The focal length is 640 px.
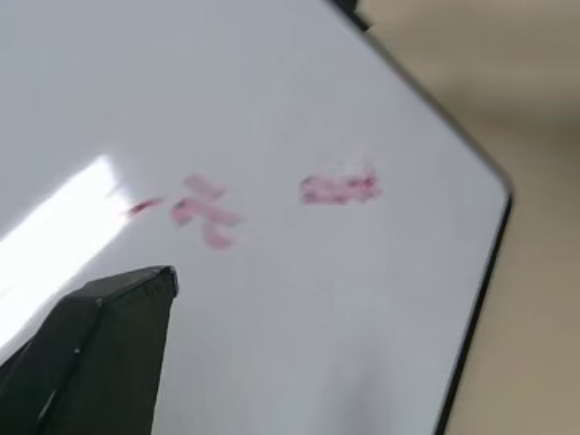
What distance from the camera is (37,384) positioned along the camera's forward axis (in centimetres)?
6.6

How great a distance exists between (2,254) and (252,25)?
0.457ft

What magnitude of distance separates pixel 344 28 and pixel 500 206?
110mm

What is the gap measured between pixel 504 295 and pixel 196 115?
147mm

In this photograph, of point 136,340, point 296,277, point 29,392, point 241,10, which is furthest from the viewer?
point 241,10

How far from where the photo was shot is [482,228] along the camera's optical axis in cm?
27.7

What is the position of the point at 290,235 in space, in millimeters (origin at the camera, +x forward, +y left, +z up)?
(212, 0, -6)

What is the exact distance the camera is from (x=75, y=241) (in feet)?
0.553

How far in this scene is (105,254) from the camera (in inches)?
6.77

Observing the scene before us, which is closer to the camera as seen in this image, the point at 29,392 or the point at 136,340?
the point at 29,392

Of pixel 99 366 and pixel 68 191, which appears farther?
pixel 68 191

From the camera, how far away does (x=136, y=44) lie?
21.2cm

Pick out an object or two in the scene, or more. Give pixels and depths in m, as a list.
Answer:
- drawings (338,188): 0.236 m

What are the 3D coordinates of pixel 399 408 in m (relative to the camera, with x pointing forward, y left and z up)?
(0.204, -0.036, -0.063)

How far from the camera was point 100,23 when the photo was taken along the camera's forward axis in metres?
0.208

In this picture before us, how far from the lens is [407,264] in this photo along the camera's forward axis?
239 mm

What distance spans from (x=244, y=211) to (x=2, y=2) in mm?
93

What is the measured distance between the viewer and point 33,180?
0.170 meters
